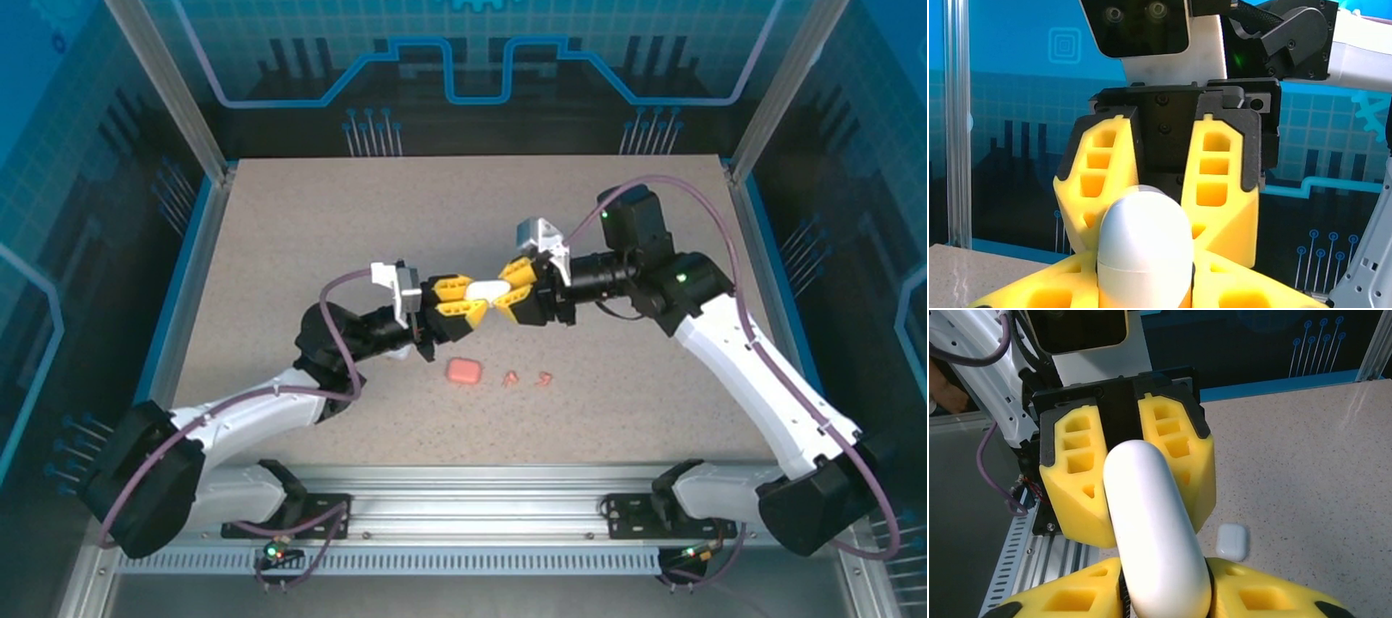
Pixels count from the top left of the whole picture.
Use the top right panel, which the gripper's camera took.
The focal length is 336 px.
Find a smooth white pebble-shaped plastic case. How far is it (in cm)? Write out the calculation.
Pixel: (1143, 271)
Endpoints: (1097, 271), (1192, 271)
Apparent span = 1192 - 1097 = 95 px
Real span ≈ 2.0 cm
Depth = focal length · real span / apparent span = 336 · 2.0 / 95 = 7.1 cm
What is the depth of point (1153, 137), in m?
0.171
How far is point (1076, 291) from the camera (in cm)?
6.8
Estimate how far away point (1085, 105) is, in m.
0.728
